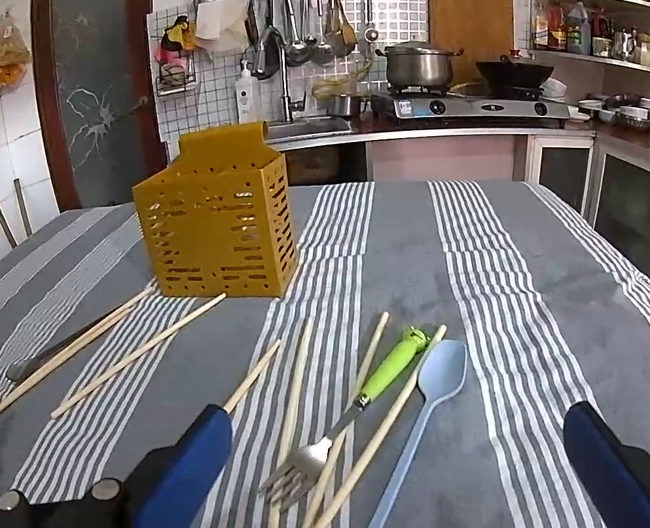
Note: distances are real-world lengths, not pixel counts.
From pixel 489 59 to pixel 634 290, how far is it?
1.36 meters

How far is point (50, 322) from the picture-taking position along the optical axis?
0.41m

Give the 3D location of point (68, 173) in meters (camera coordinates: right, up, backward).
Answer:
(-1.274, 0.447, -1.645)

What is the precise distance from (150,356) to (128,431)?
8.9 cm

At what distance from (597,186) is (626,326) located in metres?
1.32

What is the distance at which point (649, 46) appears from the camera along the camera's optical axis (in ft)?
3.83

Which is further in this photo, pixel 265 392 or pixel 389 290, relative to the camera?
pixel 389 290

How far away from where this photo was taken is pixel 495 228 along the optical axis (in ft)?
1.58

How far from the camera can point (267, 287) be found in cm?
40.4

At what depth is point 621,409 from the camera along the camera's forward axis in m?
0.21

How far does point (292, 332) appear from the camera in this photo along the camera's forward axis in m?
0.35

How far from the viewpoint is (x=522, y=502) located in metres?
0.17

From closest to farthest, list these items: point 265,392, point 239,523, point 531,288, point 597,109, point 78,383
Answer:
point 239,523 < point 265,392 < point 78,383 < point 531,288 < point 597,109

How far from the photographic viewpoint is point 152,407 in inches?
11.10

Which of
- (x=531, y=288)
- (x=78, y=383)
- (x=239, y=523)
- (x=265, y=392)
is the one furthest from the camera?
(x=531, y=288)

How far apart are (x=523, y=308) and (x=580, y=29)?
5.997 feet

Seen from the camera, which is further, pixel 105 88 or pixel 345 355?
pixel 105 88

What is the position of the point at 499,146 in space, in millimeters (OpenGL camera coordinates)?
(602, 426, -1290)

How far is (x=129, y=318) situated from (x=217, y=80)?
1.45 metres

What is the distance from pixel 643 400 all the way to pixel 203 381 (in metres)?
0.34

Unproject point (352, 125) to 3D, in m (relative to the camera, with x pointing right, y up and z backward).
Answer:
(0.083, 0.478, -1.331)

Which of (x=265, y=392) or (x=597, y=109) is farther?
(x=597, y=109)

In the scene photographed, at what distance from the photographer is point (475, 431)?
0.23 meters
